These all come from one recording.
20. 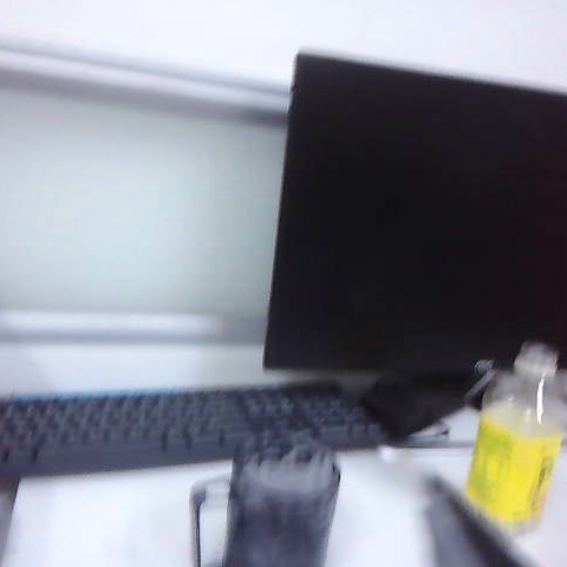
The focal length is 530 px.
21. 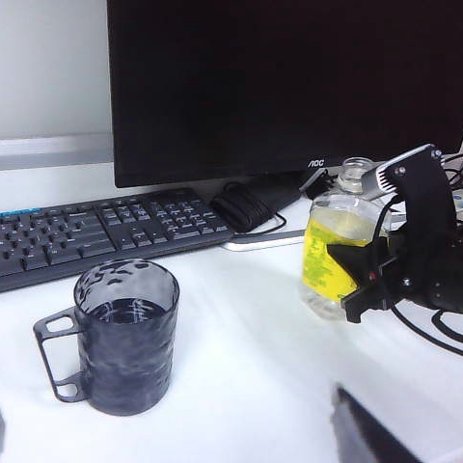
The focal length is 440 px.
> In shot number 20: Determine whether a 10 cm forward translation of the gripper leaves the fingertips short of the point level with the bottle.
yes
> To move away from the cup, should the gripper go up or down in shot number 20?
up
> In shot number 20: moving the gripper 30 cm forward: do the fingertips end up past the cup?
yes
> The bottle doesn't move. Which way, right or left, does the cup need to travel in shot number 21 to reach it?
right
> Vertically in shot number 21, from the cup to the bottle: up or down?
up
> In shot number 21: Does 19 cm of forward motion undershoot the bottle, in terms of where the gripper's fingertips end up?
yes
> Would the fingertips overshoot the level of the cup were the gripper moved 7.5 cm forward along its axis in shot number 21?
no
